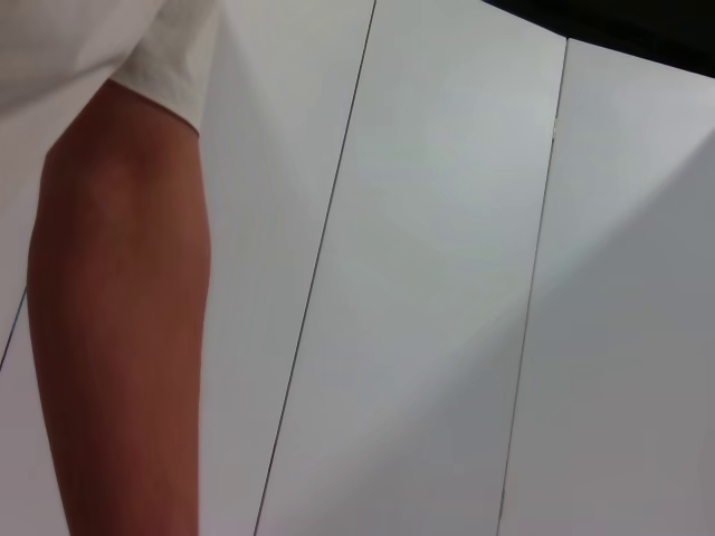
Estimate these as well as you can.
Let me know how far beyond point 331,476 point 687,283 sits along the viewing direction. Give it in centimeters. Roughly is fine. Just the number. 23
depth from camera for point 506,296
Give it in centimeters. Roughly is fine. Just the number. 111
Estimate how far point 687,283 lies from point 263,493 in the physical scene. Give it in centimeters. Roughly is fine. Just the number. 80
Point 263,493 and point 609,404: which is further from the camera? point 609,404
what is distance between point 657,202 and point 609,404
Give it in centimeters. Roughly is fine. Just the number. 38
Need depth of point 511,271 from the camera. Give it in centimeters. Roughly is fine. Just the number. 112
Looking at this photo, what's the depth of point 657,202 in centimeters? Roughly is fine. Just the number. 123
